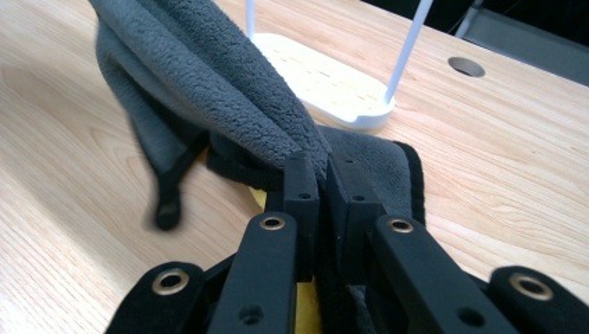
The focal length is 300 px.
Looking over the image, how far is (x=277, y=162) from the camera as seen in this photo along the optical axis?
12.1 cm

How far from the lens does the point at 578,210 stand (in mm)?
251

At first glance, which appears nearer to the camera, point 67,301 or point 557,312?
point 557,312

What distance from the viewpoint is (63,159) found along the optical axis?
0.22m

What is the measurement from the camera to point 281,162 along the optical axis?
0.12m

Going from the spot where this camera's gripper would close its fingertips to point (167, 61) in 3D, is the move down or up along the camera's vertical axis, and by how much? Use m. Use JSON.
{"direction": "up", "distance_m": 0.044}

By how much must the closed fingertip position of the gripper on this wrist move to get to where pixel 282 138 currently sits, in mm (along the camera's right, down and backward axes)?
(-13, -18, -8)

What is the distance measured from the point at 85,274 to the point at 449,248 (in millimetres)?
229

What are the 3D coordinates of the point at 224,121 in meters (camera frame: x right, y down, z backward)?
(-0.025, -0.016, -0.111)

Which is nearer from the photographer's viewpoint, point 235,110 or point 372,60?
point 235,110

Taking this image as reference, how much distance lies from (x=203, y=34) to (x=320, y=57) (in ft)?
0.69

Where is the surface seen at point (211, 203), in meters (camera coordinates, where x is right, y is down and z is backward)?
(-0.057, 0.026, -0.209)

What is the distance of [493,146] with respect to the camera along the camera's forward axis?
0.959ft

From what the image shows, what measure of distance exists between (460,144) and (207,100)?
0.859ft

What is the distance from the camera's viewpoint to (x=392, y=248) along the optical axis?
0.206ft

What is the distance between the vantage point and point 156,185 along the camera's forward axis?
0.21m

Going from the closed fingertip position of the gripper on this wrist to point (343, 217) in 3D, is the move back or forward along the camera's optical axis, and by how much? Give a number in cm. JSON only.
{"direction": "back", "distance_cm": 3.5}

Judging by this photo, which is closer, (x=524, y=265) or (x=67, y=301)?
(x=67, y=301)

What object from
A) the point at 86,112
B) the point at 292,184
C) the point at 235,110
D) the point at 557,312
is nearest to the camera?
the point at 557,312

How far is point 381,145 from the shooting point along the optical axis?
0.21 meters

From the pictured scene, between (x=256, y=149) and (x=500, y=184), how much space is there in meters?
0.24

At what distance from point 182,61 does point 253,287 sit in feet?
0.29

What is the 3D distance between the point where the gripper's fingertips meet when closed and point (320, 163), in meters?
0.01

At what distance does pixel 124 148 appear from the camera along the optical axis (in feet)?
0.76

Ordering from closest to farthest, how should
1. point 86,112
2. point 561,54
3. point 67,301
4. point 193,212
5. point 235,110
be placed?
point 235,110 → point 67,301 → point 193,212 → point 86,112 → point 561,54

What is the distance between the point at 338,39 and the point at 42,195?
0.36m

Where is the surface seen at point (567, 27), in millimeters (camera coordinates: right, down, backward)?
(1282, -654, -1411)
